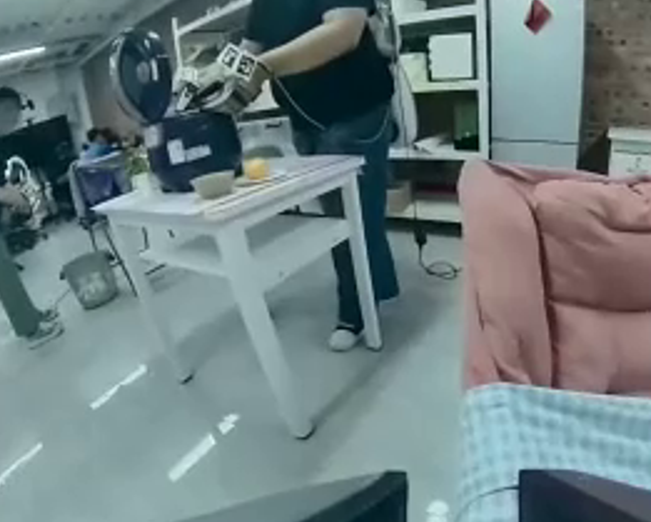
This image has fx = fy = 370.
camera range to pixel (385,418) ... 122.7cm
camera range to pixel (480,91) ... 199.9cm
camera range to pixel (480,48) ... 190.5cm
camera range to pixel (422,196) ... 279.9cm
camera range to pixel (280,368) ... 114.5cm
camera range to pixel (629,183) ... 49.7cm
